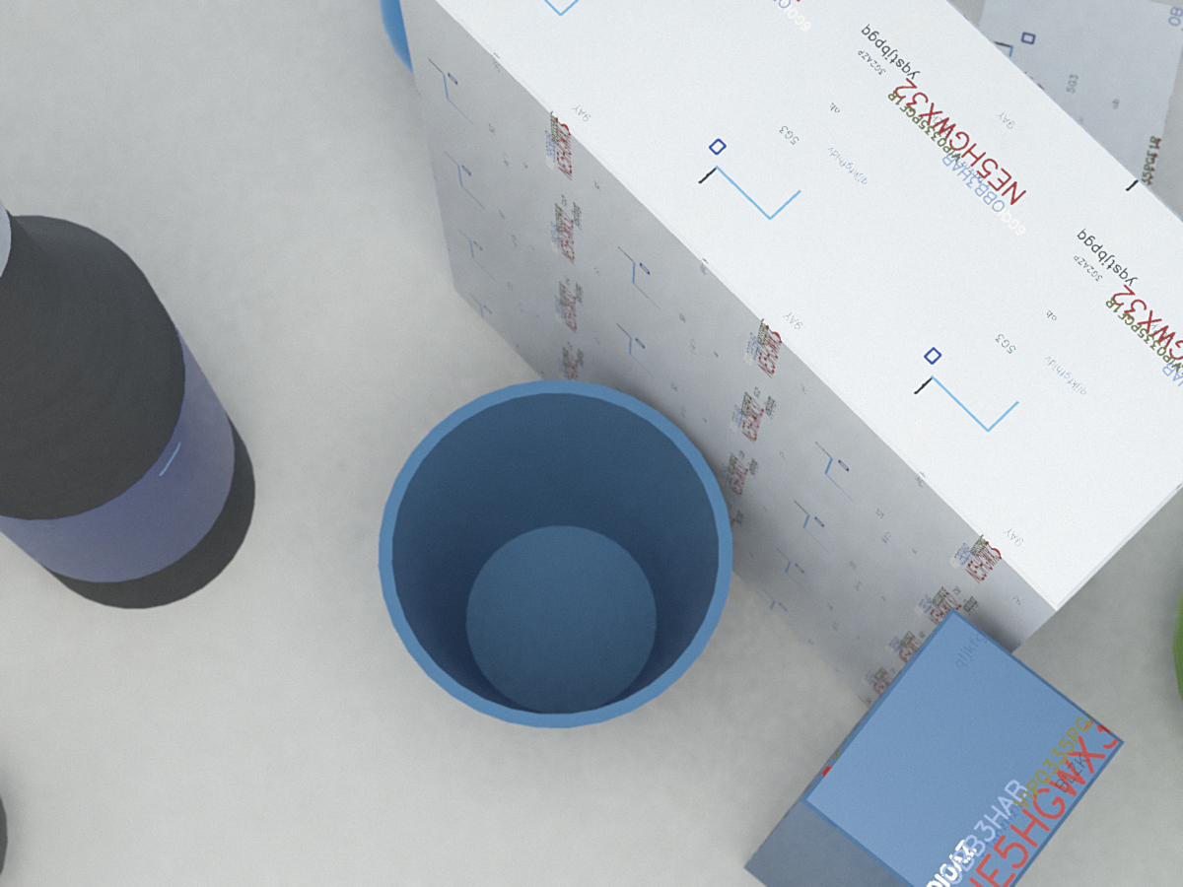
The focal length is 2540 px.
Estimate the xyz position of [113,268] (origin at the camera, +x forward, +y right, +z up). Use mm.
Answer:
(512, -96, 35)

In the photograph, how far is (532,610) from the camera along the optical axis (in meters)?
0.65

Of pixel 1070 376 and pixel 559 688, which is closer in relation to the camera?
pixel 1070 376

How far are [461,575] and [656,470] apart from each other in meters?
0.07

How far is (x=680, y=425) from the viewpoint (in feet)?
1.86

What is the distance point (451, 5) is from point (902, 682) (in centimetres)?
14.7

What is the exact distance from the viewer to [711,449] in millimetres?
560

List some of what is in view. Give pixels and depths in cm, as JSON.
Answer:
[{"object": "box", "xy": [942, 777], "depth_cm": 45.5}]

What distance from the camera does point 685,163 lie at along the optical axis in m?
0.45

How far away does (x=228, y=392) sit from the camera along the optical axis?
662 mm

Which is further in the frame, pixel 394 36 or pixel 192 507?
pixel 394 36

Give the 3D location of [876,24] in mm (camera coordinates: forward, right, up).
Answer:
(457, 51, 75)

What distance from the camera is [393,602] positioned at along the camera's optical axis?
1.812ft

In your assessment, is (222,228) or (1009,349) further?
(222,228)

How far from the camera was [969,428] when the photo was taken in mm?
440

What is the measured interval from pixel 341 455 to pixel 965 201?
0.25 metres

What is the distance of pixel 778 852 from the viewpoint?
0.55 metres

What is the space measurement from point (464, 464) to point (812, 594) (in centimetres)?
8.6
